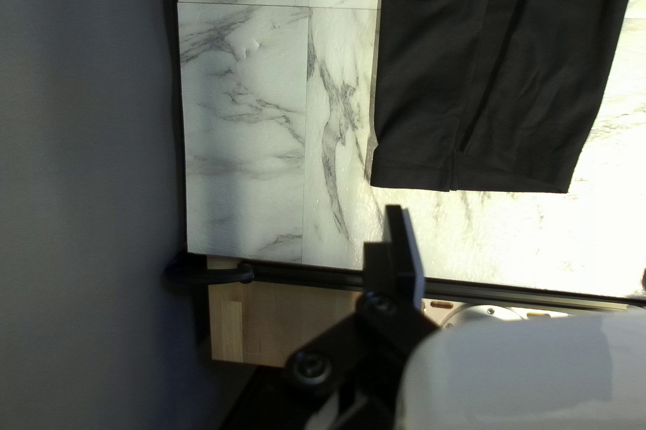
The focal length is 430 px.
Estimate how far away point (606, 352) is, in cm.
7.0
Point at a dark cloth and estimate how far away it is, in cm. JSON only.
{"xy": [493, 66], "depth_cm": 46.5}
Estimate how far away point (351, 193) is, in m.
0.533
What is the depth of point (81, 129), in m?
0.403
